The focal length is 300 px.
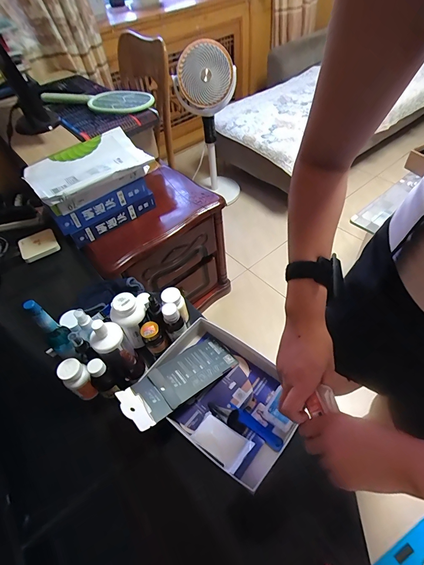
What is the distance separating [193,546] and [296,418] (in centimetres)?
93.7

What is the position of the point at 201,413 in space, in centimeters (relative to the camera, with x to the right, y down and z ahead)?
(-2.0, 26.2, 60.0)

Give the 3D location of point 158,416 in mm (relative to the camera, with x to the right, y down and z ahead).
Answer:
(-98, 246, 553)

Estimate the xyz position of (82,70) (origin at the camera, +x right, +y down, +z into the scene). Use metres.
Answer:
(-0.682, -1.116, 1.587)

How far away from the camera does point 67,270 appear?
99.7 cm

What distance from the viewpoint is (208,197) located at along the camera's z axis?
3.666 feet

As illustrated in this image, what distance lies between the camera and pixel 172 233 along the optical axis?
3.360 ft

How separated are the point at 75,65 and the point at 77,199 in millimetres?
1129

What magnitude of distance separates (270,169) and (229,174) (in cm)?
27.3

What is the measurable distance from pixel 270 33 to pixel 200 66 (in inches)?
49.30

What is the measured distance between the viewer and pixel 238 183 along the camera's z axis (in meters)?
1.971

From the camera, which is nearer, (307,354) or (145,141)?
(307,354)

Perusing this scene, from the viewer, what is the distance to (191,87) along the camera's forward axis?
4.824 ft

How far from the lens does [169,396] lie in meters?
0.577

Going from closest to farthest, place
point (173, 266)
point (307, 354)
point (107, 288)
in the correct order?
point (307, 354) < point (107, 288) < point (173, 266)

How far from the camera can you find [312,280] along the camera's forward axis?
1.322 ft

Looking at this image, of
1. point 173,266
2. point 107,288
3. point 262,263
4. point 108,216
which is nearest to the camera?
point 107,288

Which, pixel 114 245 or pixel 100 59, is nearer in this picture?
pixel 114 245

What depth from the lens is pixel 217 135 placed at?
1772mm

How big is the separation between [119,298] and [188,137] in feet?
6.572

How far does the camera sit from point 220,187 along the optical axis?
1924 millimetres

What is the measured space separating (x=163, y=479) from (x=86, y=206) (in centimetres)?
95.7

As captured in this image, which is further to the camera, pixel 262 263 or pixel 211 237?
pixel 262 263
